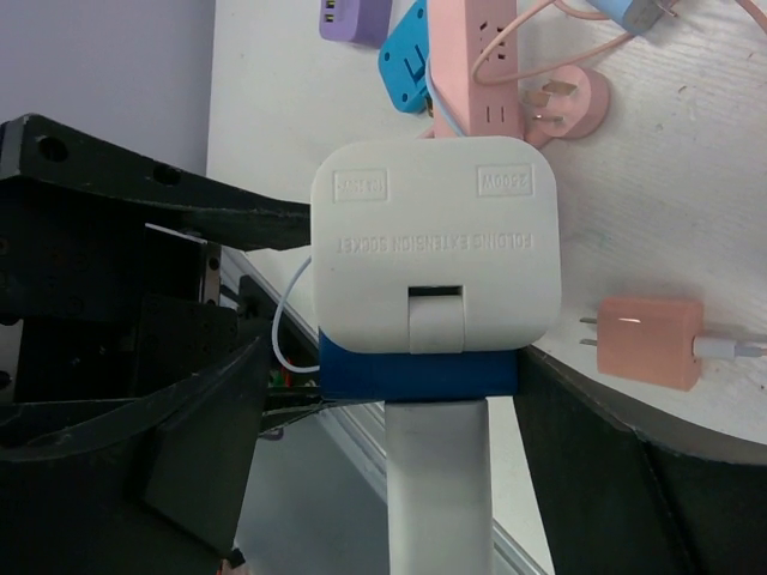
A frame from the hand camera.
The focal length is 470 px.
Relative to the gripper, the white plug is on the right.
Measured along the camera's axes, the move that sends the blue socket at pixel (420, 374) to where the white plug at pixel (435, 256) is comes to 0.3 centimetres to the right, 3.3 centimetres up and 1.6 centimetres back.
